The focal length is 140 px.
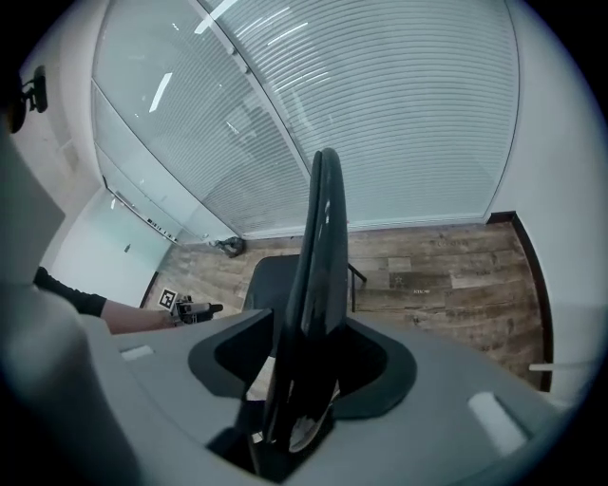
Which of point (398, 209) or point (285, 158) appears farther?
point (398, 209)

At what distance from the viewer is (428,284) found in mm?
609

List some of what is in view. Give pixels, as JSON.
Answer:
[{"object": "curved black backrest", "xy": [321, 237]}]

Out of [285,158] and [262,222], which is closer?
[285,158]

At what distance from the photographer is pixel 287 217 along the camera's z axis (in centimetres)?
111.5

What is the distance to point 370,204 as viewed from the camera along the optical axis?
2.669 feet

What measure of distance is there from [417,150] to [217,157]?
1084mm

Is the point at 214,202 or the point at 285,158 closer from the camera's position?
the point at 285,158

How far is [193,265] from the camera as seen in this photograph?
5.855 ft

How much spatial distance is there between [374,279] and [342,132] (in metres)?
0.770

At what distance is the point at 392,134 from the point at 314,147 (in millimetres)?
354

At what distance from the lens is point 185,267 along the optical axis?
188.2cm

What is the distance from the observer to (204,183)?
961 millimetres

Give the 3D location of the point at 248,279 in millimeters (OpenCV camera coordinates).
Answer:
(-472, 330, 1187)

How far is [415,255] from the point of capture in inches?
28.35

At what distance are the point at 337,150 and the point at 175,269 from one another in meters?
3.008

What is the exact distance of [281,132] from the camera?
1.838 ft

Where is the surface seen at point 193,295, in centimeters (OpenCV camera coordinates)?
(-130.3, 64.5, 141.1)
